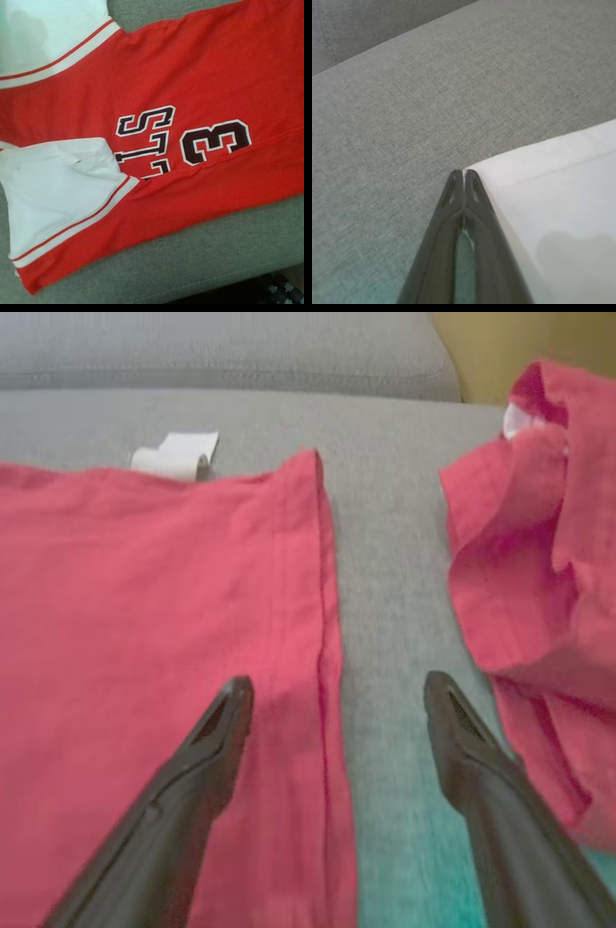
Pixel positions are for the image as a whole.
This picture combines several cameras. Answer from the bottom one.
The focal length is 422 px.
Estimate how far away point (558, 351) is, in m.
0.357
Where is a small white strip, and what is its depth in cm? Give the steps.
Location: (176, 454)
Edge pixels: (132, 457), (212, 457)
Size in pixels = 212 − 132 = 80 px
Actual size ≈ 3.4 cm
Depth = focal length × actual size / size in pixels = 422 × 3.4 / 80 = 17.9 cm
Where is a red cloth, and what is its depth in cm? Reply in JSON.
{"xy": [41, 655], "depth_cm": 11.9}
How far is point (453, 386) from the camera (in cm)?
44.5
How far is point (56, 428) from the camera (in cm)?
20.8
